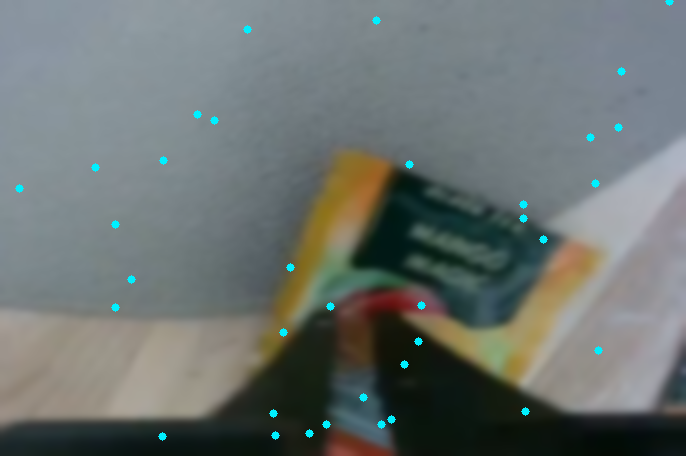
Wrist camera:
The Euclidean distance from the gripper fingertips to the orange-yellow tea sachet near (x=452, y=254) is 3 cm.
